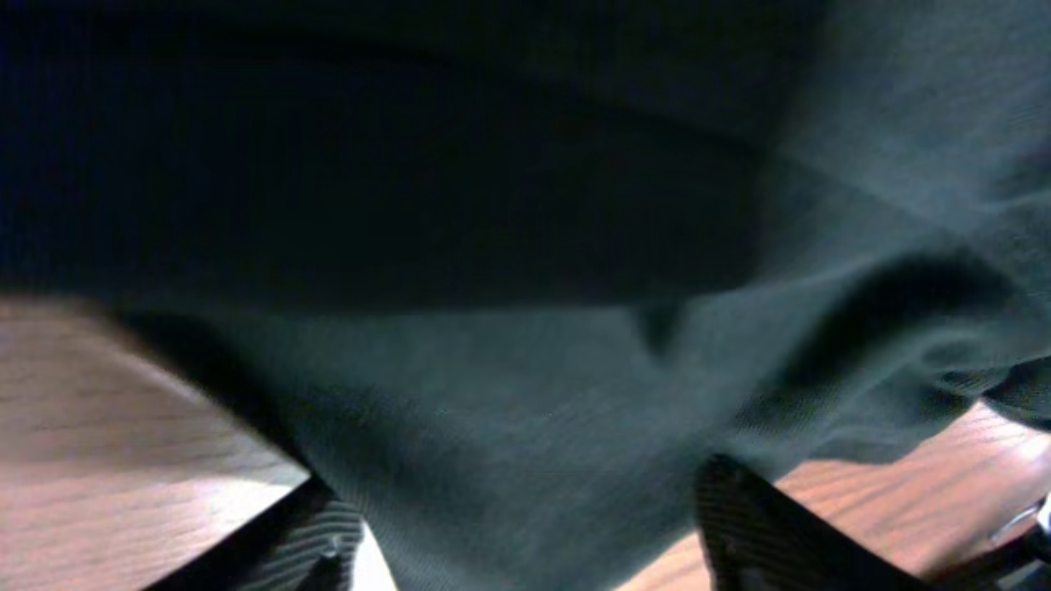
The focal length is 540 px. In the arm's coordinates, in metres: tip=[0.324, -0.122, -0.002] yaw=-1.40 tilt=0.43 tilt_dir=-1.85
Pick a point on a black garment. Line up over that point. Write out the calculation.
Black garment: at (570, 245)
Going straight down, the gripper lands at: (500, 433)
Offset right in the image ~ 0.015 m
Offset up in the image ~ 0.038 m
Image right, in the arm's axes = (cos(yaw), sin(yaw)) = (cos(-1.40), sin(-1.40)) = (0.170, -0.985)
Image up, in the arm's axes = (-sin(yaw), cos(yaw)) = (0.985, 0.170)
Move = offset right * image right + offset up * image up = 0.015 * (0.170, -0.985) + 0.038 * (0.985, 0.170) = (0.040, -0.008) m
Goal = tip + move = (0.324, -0.122) + (0.040, -0.008) = (0.364, -0.130) m
Distance to move = sqrt(0.040**2 + (-0.008)**2) = 0.041 m
Already lined up (within 0.02 m)? 0.041 >= 0.02, so no
